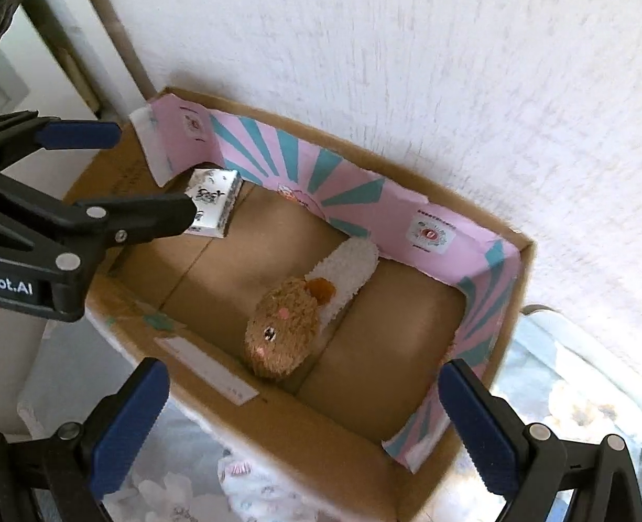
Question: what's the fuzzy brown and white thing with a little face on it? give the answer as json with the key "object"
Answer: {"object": "plush toy"}

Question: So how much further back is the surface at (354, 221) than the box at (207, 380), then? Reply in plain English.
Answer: Depth difference is 6.0 centimeters.

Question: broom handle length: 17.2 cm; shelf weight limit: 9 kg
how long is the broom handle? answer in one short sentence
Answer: the broom handle is 17.2 cm long.

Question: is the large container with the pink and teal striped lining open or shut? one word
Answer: open

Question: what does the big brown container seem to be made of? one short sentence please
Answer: it seems to be made of cardboard.

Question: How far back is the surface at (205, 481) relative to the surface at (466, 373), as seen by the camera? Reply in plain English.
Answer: About 9.7 centimeters further away.

